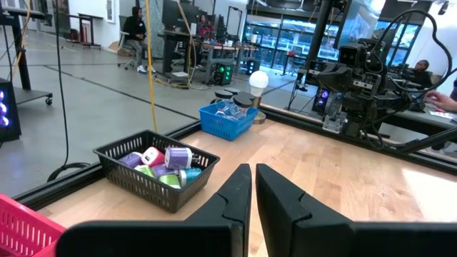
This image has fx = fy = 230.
width of the black basket at [168, 197]? Reply in plain English.
Measured across, the black basket at [168, 197] comes to 15.6 centimeters.
Depth to the black basket at [168, 197], please. Reply in plain English.
The camera is separated from the black basket at [168, 197] by 29.7 centimeters.
